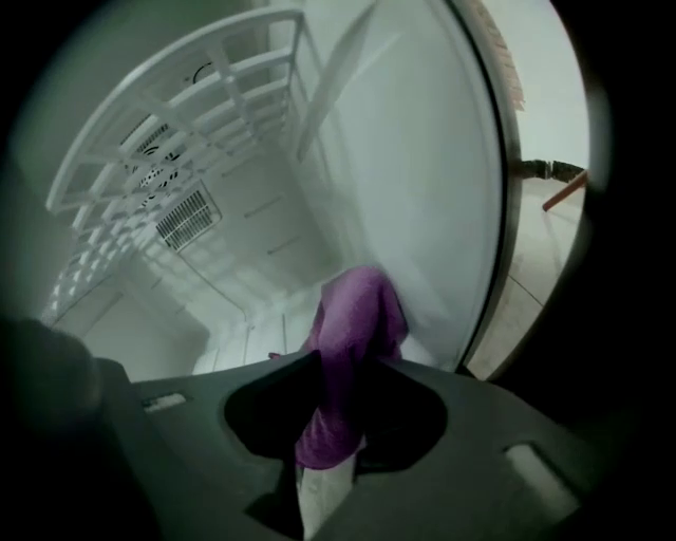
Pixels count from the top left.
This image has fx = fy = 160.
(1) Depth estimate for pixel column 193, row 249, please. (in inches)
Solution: 6.8
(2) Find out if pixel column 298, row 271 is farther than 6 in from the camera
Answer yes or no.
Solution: yes
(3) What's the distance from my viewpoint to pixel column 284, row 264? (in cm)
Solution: 22.5
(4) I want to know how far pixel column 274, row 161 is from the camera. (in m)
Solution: 0.160
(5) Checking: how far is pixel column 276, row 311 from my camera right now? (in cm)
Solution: 23.0
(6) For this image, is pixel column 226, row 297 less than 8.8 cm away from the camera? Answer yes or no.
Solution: no
